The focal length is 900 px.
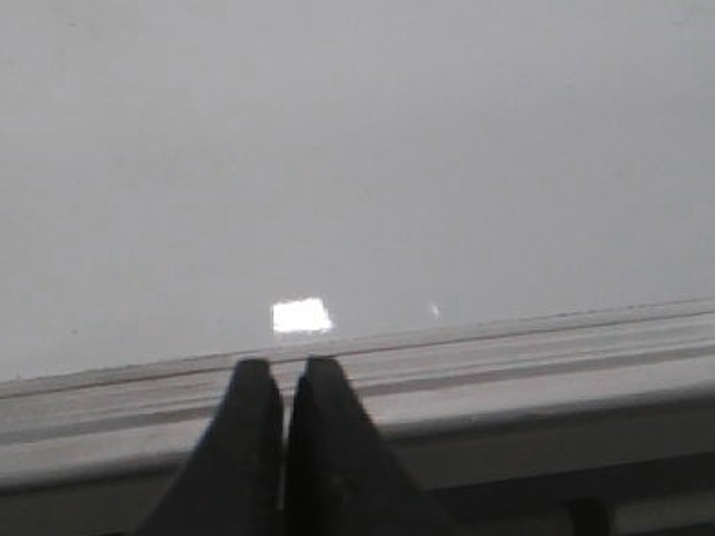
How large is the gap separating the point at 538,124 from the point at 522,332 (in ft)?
0.139

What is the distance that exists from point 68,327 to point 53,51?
53 millimetres

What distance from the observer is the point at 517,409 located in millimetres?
175

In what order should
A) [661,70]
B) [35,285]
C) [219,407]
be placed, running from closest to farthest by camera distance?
[219,407], [35,285], [661,70]

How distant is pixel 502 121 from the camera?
18.6 cm

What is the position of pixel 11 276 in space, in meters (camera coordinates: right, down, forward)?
(-0.065, 0.002, 0.167)

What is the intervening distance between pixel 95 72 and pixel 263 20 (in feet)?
0.115

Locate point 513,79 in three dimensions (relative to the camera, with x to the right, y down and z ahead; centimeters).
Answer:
(3.2, -3.9, 18.6)

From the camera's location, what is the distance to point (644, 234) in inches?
7.52

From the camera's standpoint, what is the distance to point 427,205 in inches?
7.19

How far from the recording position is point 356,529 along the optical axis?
0.257 feet

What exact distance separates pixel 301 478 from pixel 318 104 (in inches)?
3.97

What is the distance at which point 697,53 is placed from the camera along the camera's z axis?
19.4 centimetres

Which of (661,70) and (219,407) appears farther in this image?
(661,70)

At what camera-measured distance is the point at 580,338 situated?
18.6 cm

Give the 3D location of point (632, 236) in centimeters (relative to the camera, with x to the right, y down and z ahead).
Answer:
(5.6, -0.7, 19.1)

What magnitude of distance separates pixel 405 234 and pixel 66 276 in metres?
0.067

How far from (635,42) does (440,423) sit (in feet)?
0.294

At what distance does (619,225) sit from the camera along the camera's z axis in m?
0.190

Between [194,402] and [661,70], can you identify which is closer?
[194,402]

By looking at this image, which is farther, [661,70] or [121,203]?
[661,70]

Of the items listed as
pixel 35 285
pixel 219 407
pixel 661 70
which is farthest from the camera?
pixel 661 70

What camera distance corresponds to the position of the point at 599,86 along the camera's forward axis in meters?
0.190
